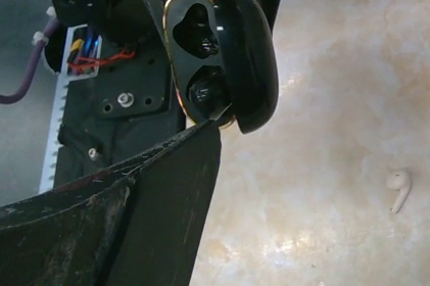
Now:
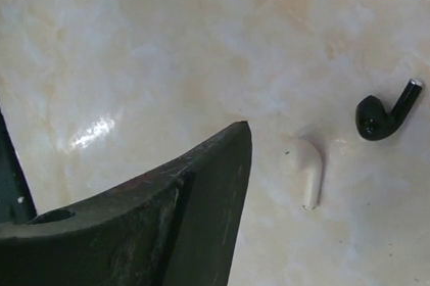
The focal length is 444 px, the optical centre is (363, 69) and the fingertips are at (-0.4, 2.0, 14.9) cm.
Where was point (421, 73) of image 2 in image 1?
out of view
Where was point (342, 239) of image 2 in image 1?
[404, 236]
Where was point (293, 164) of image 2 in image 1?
[399, 184]
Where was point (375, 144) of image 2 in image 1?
out of view
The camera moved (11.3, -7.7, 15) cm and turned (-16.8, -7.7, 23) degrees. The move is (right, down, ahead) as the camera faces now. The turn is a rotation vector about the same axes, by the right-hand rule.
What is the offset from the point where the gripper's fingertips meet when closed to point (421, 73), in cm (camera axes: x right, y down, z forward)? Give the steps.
Same point in image 1: out of view, so can't triangulate
Depth: about 18.1 cm
Right of the camera = (x - centre x) * depth / focal length = (421 - 363) * 18.1 / 444 = 2.4 cm
Down from the camera = (y - centre y) * depth / focal length = (73 - 69) * 18.1 / 444 = 0.2 cm
Offset = (right, down, depth) - fingertips = (2.4, 0.2, 18.1) - (-0.4, 2.0, 14.9) = (2.8, -1.8, 3.2) cm
Between the fingers? no
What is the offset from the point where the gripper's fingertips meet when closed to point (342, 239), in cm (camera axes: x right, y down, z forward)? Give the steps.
Same point in image 1: (404, 236)
Lens distortion: small
Without the rotation = (404, 236) rotated by (16.8, 7.7, -23) degrees = (496, 65)
Shift in y = 65 - 239 = -174 px
Pixels from centre = 65 - 69 = -4 px
Depth = (focal length * move down - pixels from centre * move ahead) / shift = (444 * (-7.7) - (-4) * 15) / (-174) = (-3418.8 - (-60)) / (-174) = -3358.8 / (-174) = 19.3 cm
Right of the camera = (x - centre x) * depth / focal length = (342 - 363) * 19.3 / 444 = -0.9 cm
Down from the camera = (y - centre y) * depth / focal length = (239 - 69) * 19.3 / 444 = 7.4 cm
Offset = (right, down, depth) - fingertips = (-0.9, 7.4, 19.3) - (-0.4, 2.0, 14.9) = (-0.5, 5.4, 4.4) cm
Between the fingers? no
